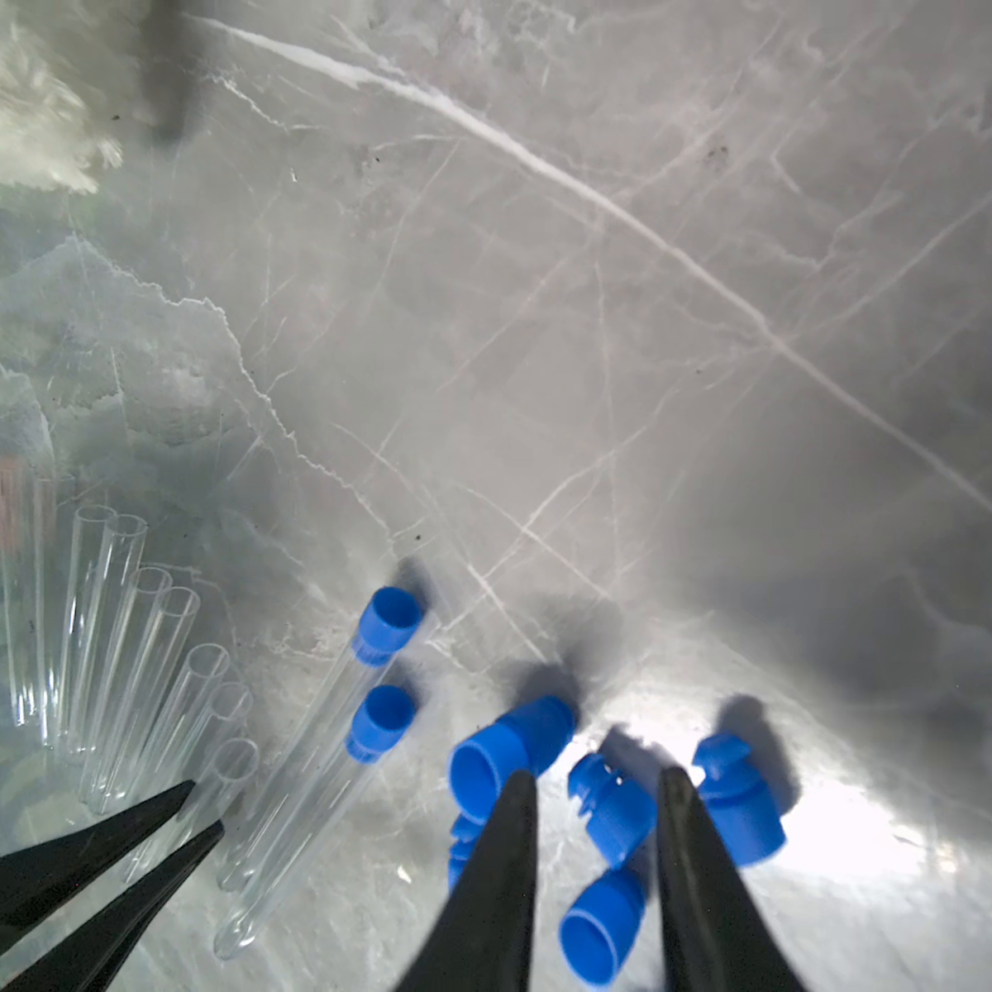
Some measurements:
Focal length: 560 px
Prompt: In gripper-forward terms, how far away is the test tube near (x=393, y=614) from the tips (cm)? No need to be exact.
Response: roughly 7 centimetres

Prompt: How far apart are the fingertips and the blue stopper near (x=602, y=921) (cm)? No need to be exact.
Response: roughly 5 centimetres

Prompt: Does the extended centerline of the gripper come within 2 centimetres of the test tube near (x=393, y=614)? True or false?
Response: false

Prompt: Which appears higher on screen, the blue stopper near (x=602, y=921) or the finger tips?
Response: the finger tips

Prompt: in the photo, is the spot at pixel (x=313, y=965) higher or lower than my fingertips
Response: lower

